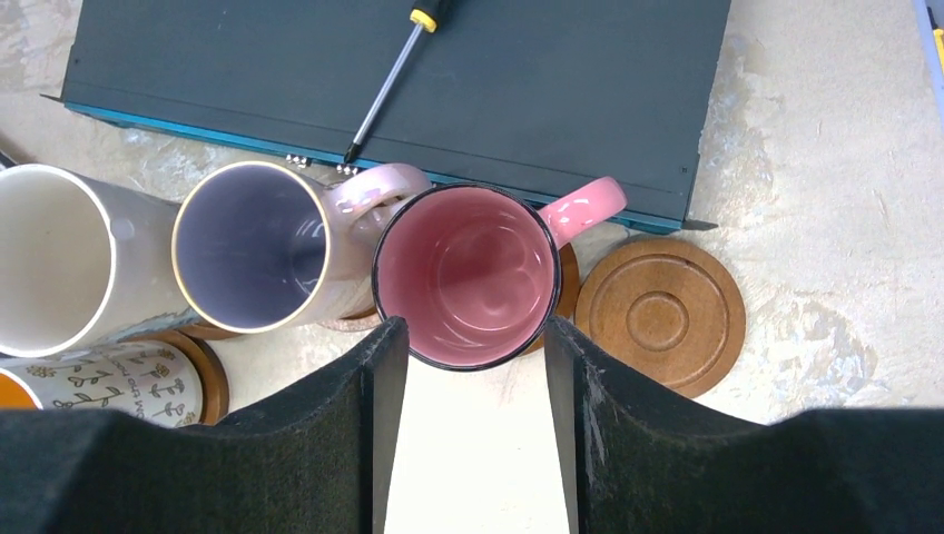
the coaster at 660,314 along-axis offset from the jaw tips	10.0 cm
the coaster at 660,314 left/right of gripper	right
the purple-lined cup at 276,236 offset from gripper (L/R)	12.9 cm left
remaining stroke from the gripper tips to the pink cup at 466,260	13.1 cm
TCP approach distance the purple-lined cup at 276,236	13.0 cm
